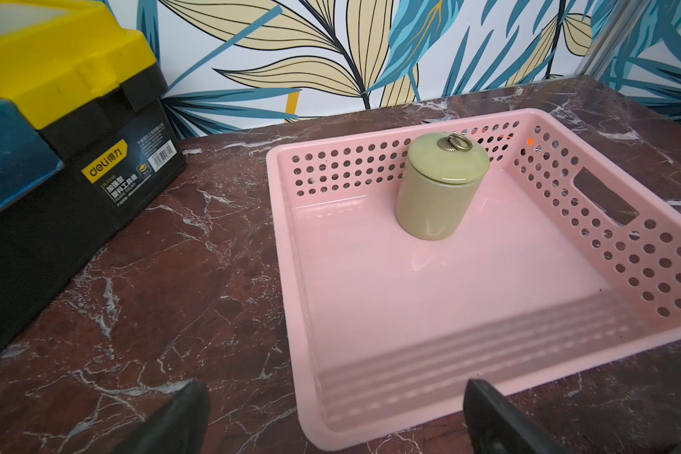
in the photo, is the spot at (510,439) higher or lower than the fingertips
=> lower
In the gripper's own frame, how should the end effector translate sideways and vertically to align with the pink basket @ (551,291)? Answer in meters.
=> right: 0.22, then down: 0.08
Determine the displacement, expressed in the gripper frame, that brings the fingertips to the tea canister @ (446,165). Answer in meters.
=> right: 0.10, then up: 0.03, then forward: 0.19
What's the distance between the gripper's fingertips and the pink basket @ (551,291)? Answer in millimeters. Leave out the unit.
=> 289
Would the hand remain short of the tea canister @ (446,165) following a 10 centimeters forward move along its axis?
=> yep
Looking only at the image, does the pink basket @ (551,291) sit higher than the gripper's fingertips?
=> yep
